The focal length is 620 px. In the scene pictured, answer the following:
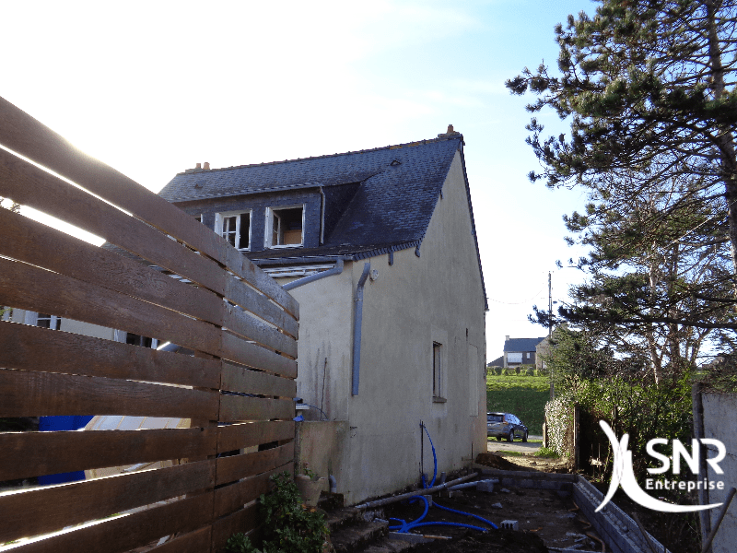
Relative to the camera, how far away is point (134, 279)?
276 cm

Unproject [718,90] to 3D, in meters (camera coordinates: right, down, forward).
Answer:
(5.43, -2.89, 9.74)

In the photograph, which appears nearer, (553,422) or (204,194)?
(204,194)

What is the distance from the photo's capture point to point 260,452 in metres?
4.18

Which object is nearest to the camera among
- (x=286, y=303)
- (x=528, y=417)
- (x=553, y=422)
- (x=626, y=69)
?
(x=286, y=303)

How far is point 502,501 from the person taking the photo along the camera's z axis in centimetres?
1059

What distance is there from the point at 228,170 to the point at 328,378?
969 centimetres

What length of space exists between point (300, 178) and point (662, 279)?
8.35 meters

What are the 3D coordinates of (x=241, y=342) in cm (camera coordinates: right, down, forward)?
(-80, 42, 392)

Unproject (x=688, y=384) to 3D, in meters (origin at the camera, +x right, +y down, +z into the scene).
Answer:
(4.86, 1.65, 9.52)

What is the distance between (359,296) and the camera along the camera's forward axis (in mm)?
8648

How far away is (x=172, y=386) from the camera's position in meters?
3.06

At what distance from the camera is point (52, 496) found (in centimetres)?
213

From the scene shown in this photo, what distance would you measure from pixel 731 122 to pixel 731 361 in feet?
16.7

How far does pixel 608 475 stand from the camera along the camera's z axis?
1095 cm

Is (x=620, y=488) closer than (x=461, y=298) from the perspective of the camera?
Yes

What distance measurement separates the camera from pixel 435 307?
1229 centimetres

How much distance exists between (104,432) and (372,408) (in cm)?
688

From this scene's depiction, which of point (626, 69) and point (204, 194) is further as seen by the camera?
point (204, 194)

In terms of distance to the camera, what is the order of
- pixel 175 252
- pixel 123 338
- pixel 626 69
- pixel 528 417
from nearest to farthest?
pixel 175 252
pixel 626 69
pixel 123 338
pixel 528 417

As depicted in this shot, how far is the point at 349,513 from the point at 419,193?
7640 millimetres

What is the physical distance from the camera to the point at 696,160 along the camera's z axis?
33.0ft

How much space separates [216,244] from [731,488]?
450 centimetres
